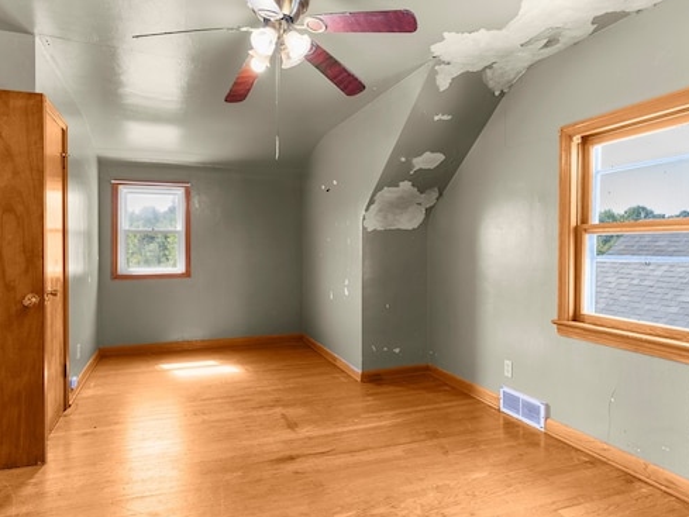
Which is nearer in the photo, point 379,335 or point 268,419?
point 268,419

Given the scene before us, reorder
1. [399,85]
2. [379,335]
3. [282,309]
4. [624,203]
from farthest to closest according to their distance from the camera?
[282,309] > [379,335] > [399,85] > [624,203]

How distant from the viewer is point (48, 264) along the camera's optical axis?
2.34 meters

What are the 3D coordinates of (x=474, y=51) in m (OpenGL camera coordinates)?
(0.80, 1.30, -2.63)

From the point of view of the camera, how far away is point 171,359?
14.8ft

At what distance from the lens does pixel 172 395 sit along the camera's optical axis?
336cm

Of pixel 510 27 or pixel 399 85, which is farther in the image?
pixel 399 85

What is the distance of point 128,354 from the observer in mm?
4662

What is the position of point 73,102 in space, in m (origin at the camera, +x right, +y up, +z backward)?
(-2.17, 1.25, -3.11)

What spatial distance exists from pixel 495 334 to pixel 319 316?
2.20 metres

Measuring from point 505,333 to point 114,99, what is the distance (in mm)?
3556

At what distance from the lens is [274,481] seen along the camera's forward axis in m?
2.14

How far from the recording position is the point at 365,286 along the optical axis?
3889 mm

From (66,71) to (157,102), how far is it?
2.27 ft

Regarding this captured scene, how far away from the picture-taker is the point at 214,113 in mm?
3543

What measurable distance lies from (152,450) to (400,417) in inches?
66.4

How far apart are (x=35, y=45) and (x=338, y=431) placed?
3.03m

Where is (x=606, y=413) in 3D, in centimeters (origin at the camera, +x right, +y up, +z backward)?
(150, -89, -250)

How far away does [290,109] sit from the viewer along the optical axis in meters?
3.60

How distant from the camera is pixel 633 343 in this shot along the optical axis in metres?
2.36

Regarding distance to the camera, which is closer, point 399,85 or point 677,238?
point 677,238

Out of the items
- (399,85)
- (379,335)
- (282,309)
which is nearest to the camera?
(399,85)

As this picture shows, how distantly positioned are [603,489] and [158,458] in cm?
240
